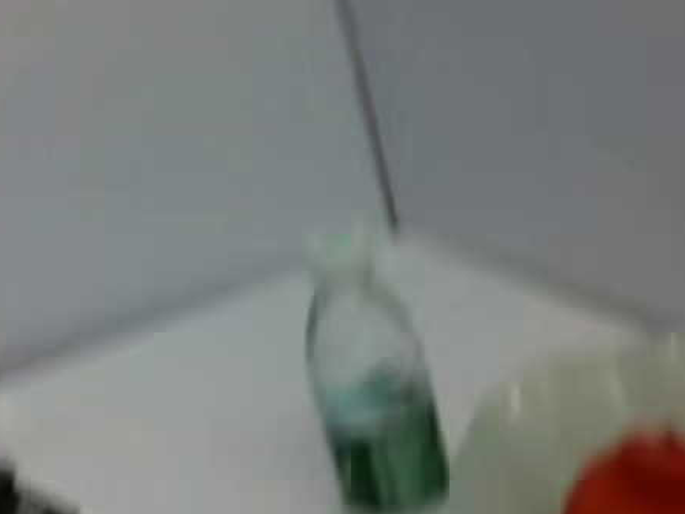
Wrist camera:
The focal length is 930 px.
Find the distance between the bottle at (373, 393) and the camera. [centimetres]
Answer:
44.9 centimetres
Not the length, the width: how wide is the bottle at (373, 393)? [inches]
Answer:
2.3 inches
